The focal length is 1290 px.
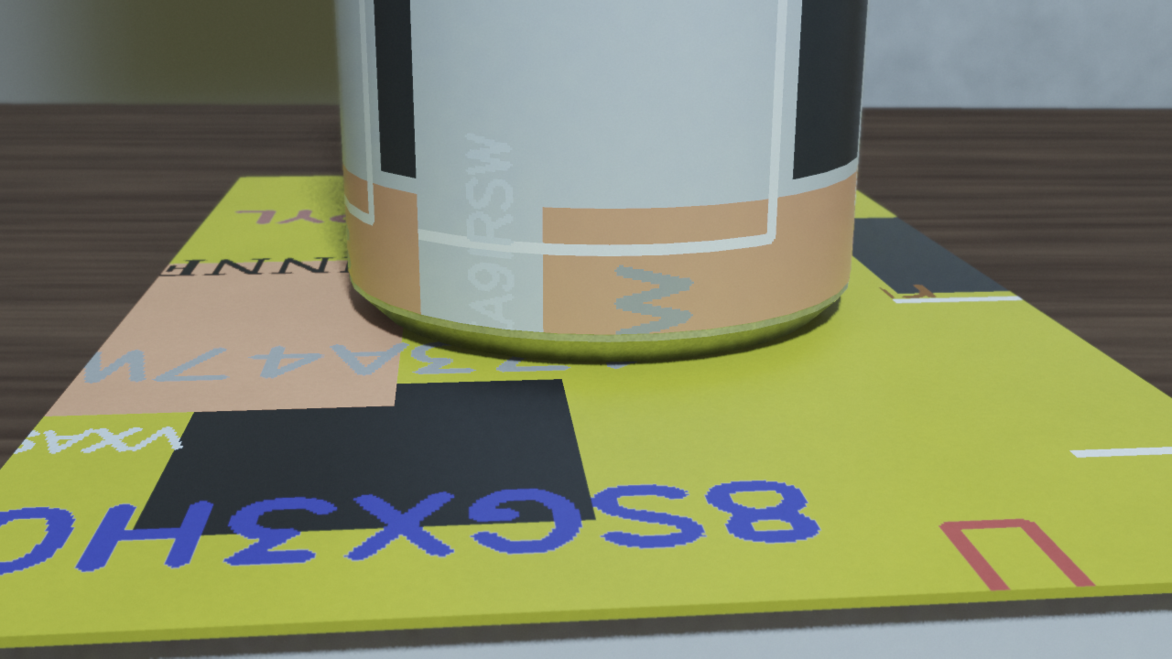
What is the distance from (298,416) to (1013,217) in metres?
0.216

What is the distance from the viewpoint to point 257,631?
0.337 feet

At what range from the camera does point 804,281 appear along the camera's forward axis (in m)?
0.168

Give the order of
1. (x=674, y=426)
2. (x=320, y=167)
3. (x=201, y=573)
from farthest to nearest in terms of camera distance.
(x=320, y=167) > (x=674, y=426) > (x=201, y=573)

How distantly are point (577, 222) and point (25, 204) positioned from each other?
0.215 m

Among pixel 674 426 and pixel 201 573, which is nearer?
pixel 201 573

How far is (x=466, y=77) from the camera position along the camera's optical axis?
0.503 feet

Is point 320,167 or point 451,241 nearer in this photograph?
point 451,241

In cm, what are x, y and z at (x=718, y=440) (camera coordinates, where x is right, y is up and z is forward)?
(1.4, -1.2, 14.0)

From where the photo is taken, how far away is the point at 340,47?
173 millimetres

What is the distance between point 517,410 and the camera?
0.148 m

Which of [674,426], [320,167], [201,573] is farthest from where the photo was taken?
[320,167]

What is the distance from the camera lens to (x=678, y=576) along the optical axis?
0.363 ft

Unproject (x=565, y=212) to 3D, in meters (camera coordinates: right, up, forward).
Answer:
(-0.002, 0.014, 0.154)

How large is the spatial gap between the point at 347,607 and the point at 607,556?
0.023 m

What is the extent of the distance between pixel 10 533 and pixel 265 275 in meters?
0.090

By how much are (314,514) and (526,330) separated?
46mm

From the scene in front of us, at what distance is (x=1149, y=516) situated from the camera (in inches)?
4.81

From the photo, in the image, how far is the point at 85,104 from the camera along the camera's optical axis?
0.491 m

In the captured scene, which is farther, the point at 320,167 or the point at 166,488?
the point at 320,167

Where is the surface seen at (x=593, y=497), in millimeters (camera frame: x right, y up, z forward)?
(1, -16, 126)

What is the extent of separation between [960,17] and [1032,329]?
101.1cm

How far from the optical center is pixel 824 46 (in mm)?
160
